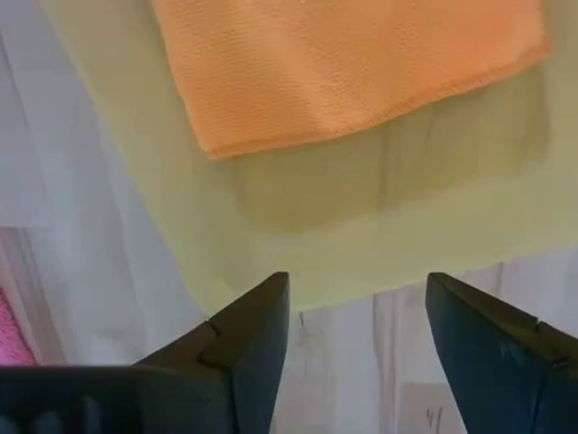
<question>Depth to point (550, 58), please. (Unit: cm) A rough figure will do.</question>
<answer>Somewhere near 17 cm.</answer>
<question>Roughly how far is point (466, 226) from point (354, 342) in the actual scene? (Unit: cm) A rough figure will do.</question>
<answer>Roughly 10 cm in a straight line.</answer>
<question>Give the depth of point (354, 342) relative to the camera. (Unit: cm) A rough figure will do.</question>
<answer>It's about 25 cm away.</answer>
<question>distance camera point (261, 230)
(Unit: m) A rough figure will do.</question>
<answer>Close to 0.23 m.</answer>
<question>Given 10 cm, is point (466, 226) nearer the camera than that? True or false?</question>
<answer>False</answer>
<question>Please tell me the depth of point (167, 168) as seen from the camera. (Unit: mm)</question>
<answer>Somewhere near 229 mm.</answer>
